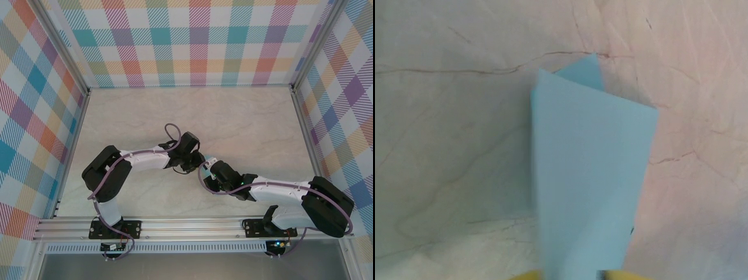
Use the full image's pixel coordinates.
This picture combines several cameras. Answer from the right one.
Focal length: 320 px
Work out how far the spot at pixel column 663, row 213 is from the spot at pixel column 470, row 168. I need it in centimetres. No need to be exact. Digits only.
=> 11
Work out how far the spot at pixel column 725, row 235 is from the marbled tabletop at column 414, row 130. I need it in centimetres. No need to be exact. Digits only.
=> 22
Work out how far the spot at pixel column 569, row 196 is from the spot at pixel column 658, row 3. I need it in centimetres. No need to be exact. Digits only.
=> 8
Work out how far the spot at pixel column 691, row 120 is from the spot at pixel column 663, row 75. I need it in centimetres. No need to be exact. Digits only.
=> 4
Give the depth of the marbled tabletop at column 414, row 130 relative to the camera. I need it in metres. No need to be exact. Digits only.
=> 0.09
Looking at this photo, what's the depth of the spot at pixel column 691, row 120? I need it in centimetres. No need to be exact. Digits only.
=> 16
